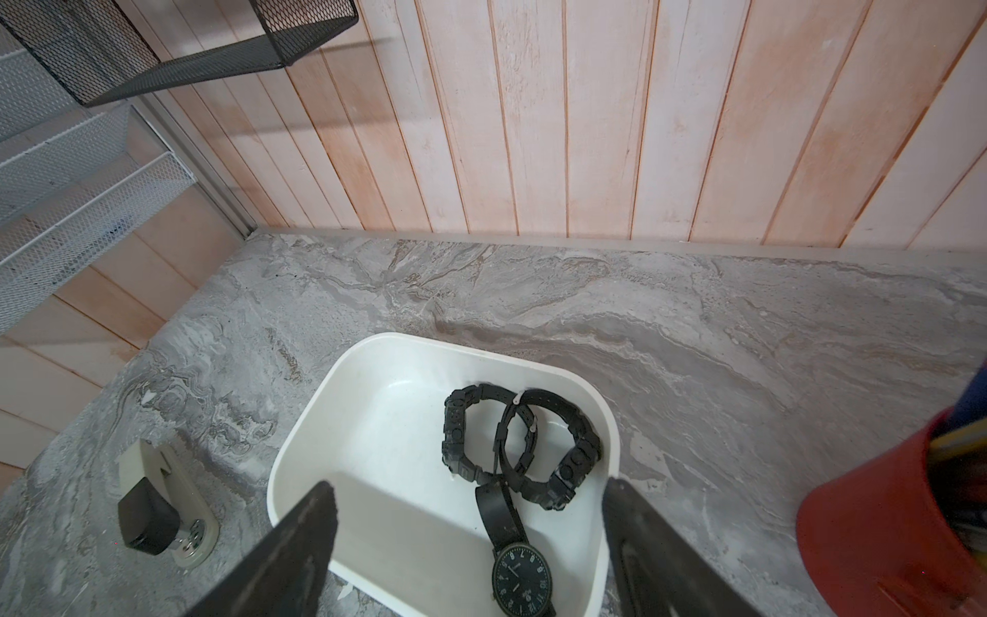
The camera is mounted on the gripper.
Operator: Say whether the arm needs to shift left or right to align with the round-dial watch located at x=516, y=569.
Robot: Right
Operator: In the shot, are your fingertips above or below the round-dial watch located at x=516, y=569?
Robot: Above
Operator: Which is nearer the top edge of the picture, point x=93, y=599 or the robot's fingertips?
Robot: The robot's fingertips
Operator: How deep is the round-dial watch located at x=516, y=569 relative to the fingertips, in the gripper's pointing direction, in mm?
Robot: 72 mm
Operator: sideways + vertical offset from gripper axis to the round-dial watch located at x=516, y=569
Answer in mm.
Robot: Right: 28 mm and down: 167 mm
